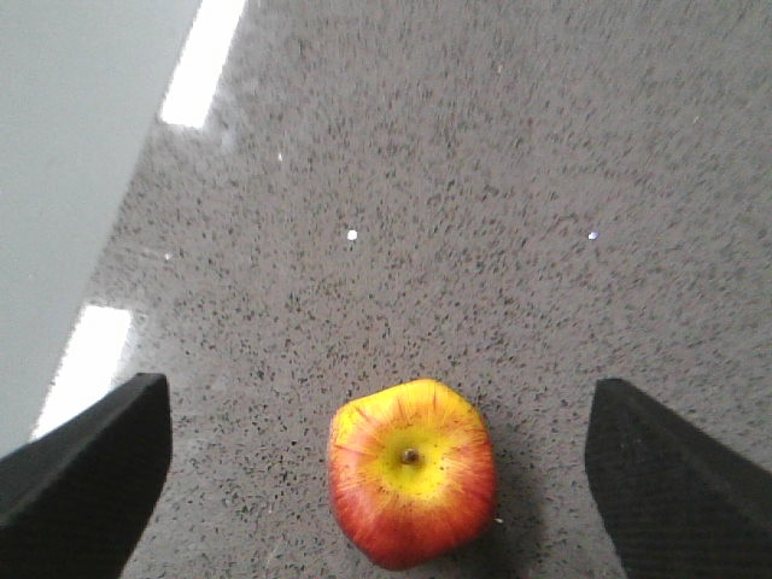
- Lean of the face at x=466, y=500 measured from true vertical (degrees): 82
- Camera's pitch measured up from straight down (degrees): 24
